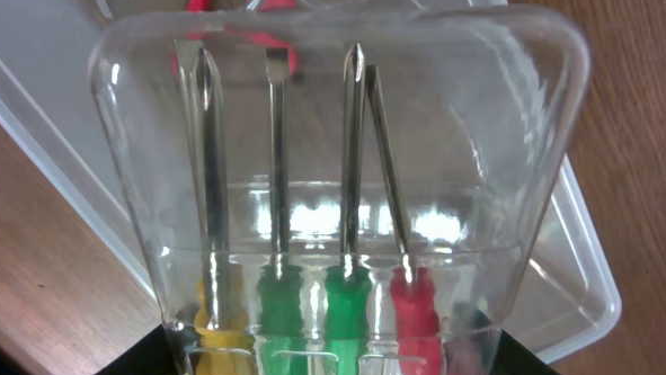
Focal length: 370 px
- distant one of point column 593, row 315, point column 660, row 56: point column 593, row 315
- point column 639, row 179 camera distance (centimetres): 26
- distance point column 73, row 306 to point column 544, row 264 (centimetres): 37
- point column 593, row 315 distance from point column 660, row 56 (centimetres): 19
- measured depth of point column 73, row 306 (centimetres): 29
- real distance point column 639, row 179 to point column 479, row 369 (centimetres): 26
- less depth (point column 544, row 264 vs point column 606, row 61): point column 606, row 61
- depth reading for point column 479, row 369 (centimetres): 7
